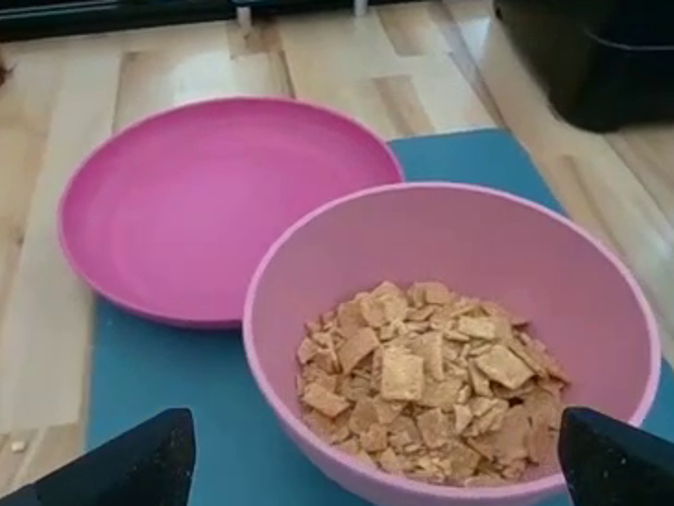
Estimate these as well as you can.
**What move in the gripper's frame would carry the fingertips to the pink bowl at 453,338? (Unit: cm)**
Move 4.4 cm to the right, 3.8 cm down and 14.2 cm forward.

